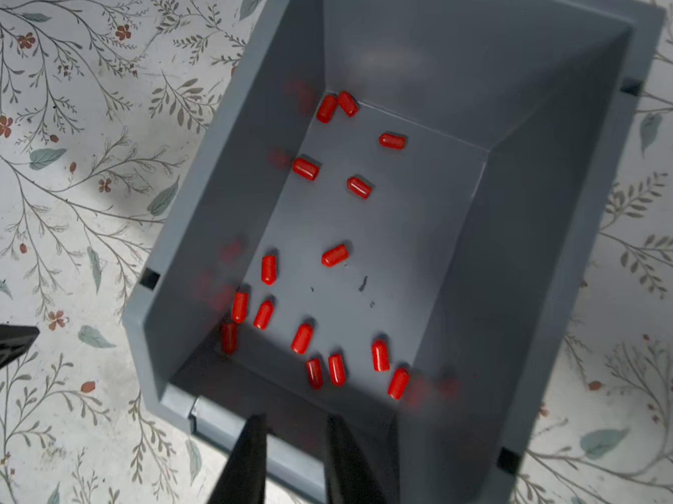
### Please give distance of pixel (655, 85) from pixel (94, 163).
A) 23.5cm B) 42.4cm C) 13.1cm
B

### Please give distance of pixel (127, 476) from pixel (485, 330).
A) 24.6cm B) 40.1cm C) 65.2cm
A

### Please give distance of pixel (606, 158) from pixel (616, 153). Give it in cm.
0.4cm

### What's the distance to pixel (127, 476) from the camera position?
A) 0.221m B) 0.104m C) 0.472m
A

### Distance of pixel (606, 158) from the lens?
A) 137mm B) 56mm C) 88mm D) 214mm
A

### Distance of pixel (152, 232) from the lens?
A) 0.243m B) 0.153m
A

